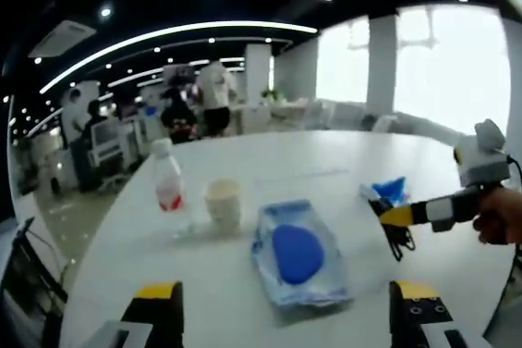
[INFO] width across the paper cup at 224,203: 0.054 m
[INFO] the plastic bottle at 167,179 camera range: 0.264 m
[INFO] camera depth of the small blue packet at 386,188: 0.433 m
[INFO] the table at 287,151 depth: 0.764 m
